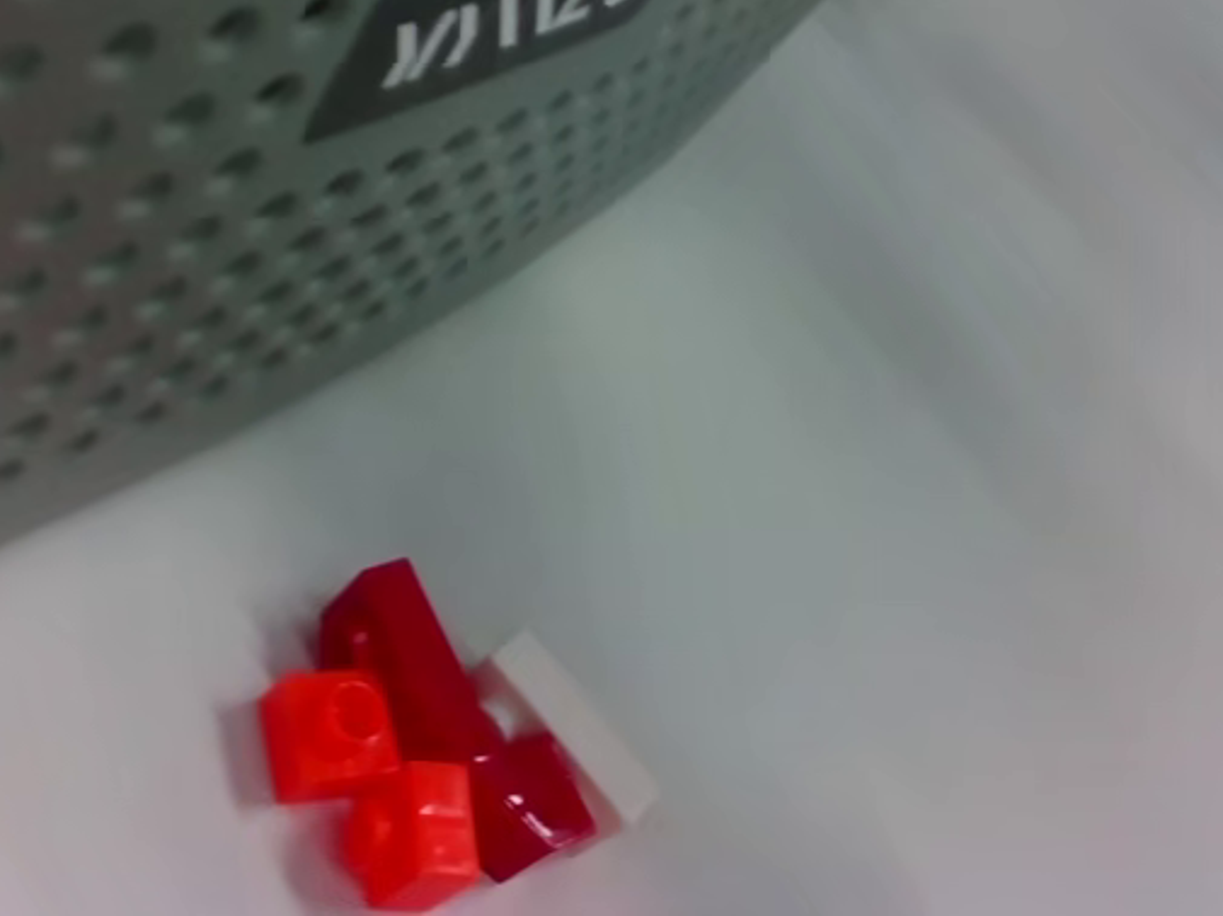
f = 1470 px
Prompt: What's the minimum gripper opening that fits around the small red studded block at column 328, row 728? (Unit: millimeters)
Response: approx. 17mm

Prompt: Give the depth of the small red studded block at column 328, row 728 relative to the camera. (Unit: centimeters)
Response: approx. 20.1cm

